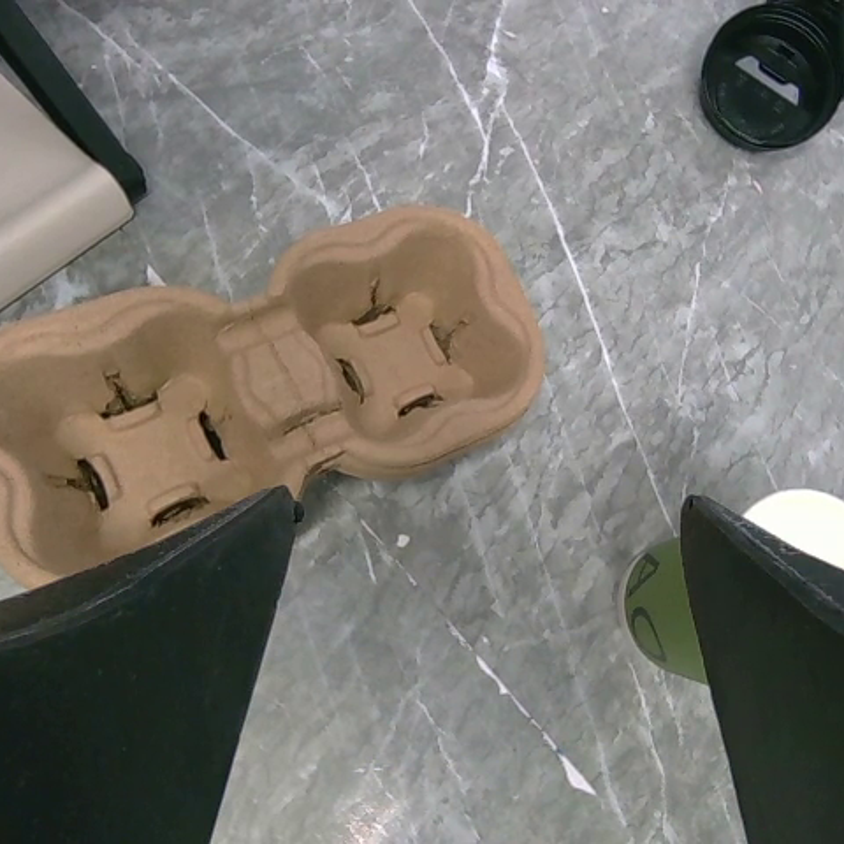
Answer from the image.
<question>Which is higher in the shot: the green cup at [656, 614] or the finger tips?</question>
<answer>In the shot, the finger tips appear higher than the green cup at [656, 614].</answer>
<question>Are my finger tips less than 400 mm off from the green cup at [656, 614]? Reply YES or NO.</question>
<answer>YES</answer>
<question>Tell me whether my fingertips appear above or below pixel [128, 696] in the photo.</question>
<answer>The fingertips appear above pixel [128, 696] in the photo.</answer>
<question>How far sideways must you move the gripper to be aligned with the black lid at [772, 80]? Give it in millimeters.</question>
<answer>I'd say 175 mm right.</answer>
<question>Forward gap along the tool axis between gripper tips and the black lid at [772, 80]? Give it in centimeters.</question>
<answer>It's 38.8 cm.</answer>
